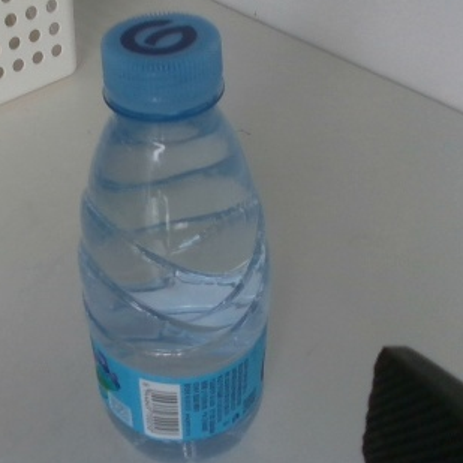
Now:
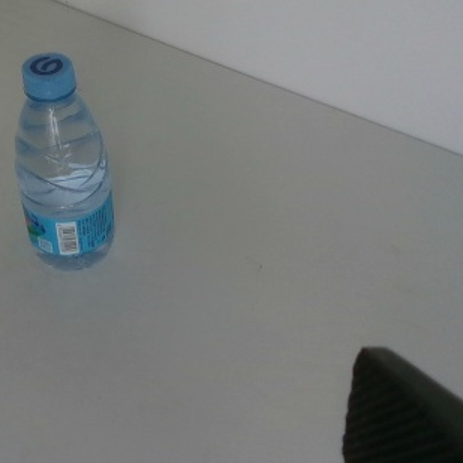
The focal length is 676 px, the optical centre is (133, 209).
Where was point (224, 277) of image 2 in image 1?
out of view
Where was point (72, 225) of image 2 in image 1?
[173, 390]
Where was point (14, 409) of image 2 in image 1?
out of view
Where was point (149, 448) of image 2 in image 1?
out of view
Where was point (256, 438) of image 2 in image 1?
out of view
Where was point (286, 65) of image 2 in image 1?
out of view
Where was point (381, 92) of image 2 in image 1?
out of view
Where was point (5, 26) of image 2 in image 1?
hidden
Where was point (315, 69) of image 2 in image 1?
out of view
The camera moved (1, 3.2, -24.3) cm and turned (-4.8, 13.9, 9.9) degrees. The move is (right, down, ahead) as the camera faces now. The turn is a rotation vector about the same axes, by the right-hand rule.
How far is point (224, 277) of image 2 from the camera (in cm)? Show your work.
Match in image 1: out of view, so can't triangulate
Depth: about 51.3 cm
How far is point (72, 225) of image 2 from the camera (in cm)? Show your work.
Match in image 1: (173, 390)
Lens distortion: small
Without the rotation = (173, 390) rotated by (4.8, -13.9, -9.9) degrees = (35, 337)
Shift in y = 337 - 225 = 112 px
Pixels from centre = 337 - 209 = 128 px
Depth = (focal length * move down - pixels from centre * move ahead) / shift = (676 * 3.2 - 128 * (-24.3)) / 112 = (2163.2 - (-3110.4)) / 112 = 5273.6 / 112 = 47.1 cm
